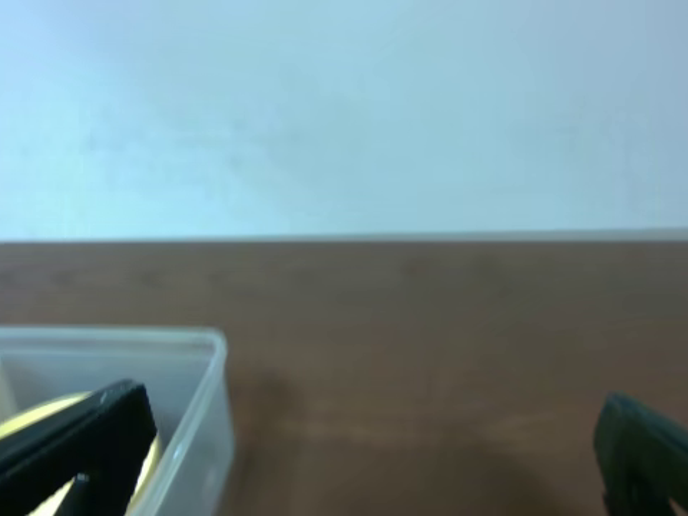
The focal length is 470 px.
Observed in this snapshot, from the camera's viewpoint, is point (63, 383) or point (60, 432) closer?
point (60, 432)

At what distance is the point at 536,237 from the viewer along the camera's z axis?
1.973 feet

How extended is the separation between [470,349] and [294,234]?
29.6cm

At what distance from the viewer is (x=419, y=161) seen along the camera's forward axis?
564 millimetres

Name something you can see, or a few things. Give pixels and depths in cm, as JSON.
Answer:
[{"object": "pale wall", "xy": [371, 115], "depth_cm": 54.3}]

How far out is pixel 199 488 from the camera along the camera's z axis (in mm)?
293

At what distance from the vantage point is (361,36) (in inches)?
20.02

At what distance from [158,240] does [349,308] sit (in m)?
0.334

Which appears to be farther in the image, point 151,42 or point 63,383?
point 151,42

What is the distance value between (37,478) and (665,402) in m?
0.422

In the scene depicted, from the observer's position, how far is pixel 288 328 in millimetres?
476

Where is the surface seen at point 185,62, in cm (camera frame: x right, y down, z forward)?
(-18.1, -22.5, 54.1)

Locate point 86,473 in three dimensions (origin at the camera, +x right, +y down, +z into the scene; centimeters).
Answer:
(-4.4, 3.7, 8.1)

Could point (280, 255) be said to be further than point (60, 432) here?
Yes

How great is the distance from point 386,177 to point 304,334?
228 mm

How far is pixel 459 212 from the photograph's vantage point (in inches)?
23.36

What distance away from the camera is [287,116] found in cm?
55.5

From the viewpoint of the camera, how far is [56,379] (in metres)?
0.333
